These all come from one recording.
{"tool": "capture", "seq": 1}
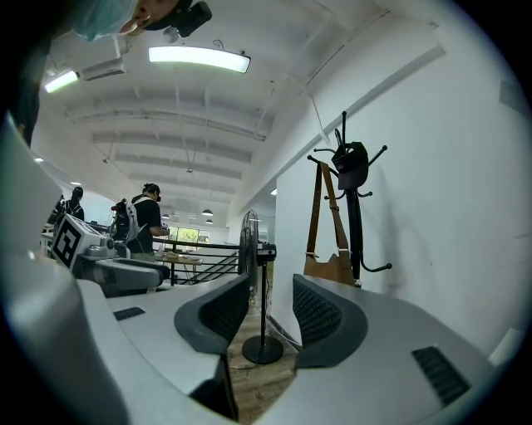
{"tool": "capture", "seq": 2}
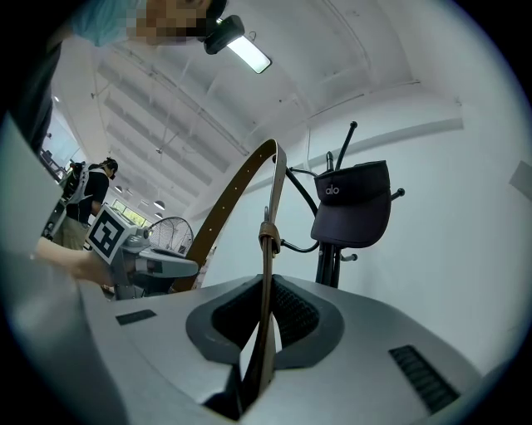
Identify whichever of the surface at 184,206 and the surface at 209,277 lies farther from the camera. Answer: The surface at 184,206.
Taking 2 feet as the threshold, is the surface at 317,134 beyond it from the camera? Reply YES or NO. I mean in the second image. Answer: YES.
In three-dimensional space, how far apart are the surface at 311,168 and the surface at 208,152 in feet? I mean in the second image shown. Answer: 9.6 feet.
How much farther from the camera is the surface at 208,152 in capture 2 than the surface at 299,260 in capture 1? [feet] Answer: 5.6 feet.
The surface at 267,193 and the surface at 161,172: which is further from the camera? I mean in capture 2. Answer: The surface at 161,172.
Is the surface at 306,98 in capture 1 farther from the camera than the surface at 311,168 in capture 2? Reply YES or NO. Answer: YES.
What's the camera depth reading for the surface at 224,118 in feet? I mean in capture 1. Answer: 6.9 feet.
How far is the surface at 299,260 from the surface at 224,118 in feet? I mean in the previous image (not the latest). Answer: 9.3 feet.
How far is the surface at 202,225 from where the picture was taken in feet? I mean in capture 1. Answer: 14.6 feet.
